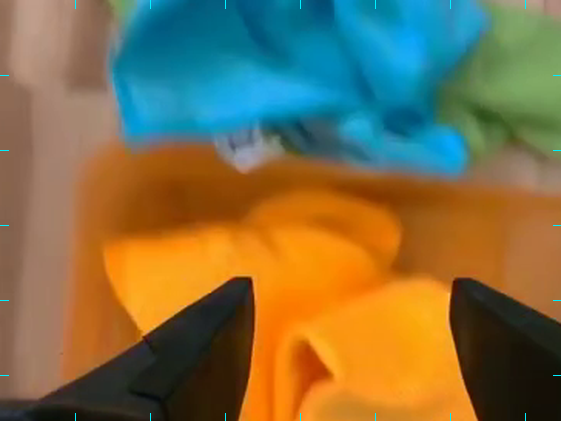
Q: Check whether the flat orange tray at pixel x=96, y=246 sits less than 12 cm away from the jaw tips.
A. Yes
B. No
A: B
